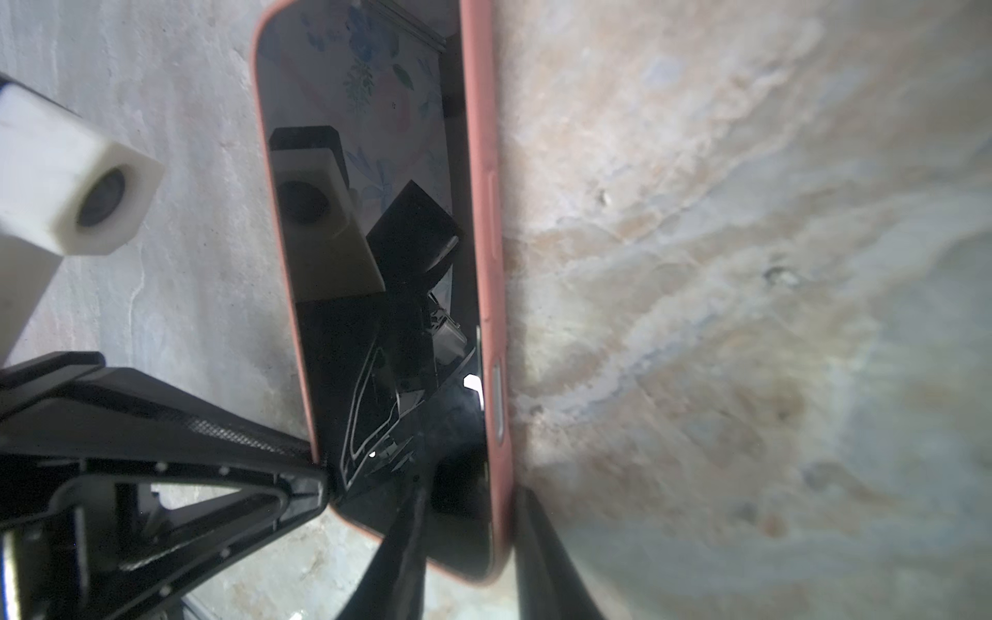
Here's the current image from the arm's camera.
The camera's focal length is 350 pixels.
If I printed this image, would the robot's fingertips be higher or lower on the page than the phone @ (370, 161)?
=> lower
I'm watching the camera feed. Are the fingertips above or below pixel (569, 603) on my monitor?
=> above
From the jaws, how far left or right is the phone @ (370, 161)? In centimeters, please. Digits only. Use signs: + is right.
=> -2.3
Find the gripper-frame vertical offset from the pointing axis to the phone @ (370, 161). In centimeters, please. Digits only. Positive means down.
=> -8.0
